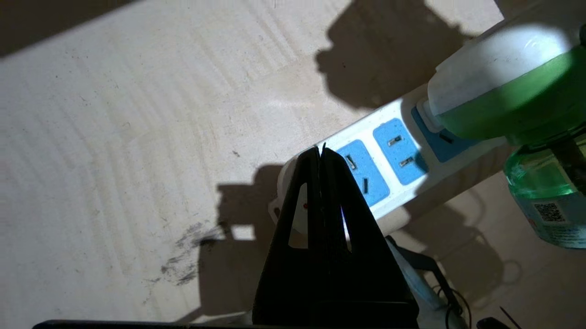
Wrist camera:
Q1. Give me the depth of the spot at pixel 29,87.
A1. Roughly 7.1 inches

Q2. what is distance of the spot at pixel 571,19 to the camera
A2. Roughly 3.7 inches

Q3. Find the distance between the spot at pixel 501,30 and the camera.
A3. Roughly 4.1 inches

